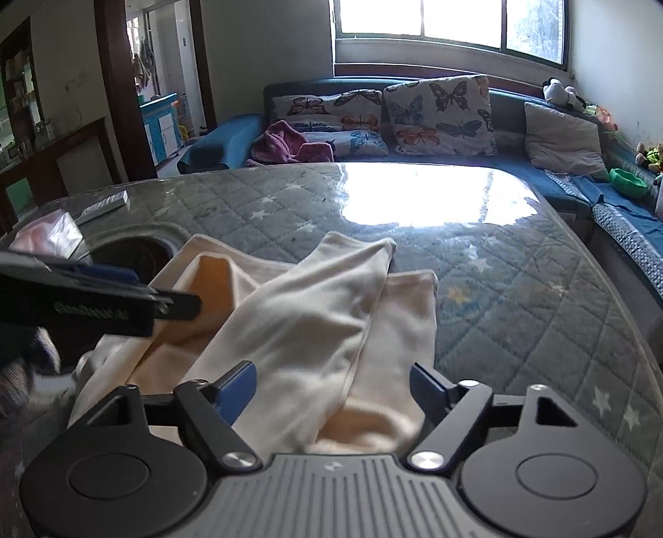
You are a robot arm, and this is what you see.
1. what depth is the point at 344,263 at
Options: 722 mm | 459 mm | 291 mm | 1136 mm
291 mm
2. Tell me the distance from the camera to the point at 298,279.
Options: 1242 mm | 267 mm | 576 mm
267 mm
3. Range to the point at 567,99?
Options: 2827 mm | 748 mm | 1454 mm
1454 mm
4. Can you tell how far the point at 115,142 is from the camera?
Options: 2780 mm | 1299 mm | 1900 mm
1900 mm
